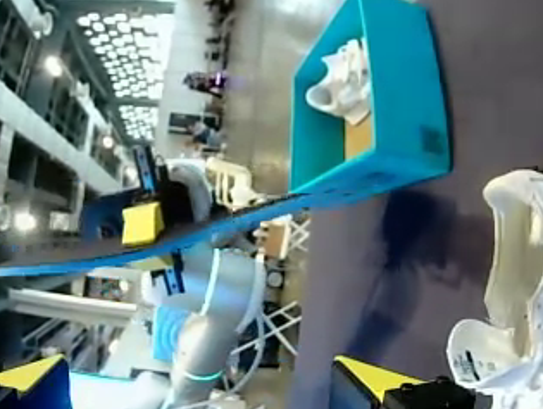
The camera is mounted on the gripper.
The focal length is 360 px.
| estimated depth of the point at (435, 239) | 52 cm |
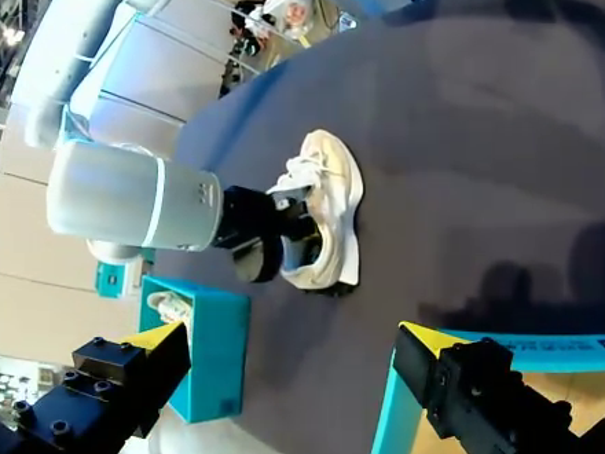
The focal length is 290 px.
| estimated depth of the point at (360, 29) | 55 cm |
